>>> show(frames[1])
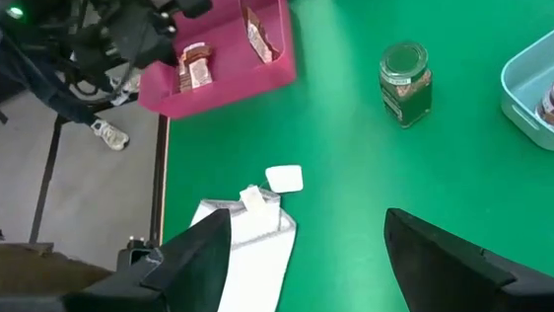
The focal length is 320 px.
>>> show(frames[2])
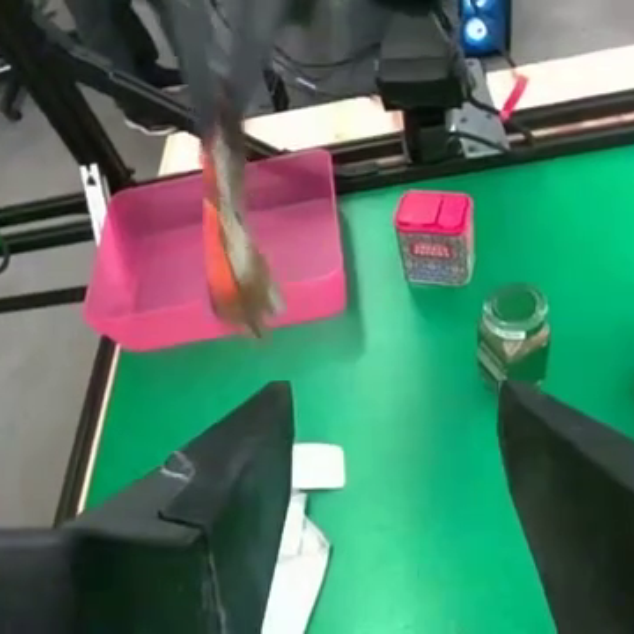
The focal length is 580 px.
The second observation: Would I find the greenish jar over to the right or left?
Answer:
right
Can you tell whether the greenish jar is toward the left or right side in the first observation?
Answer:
right
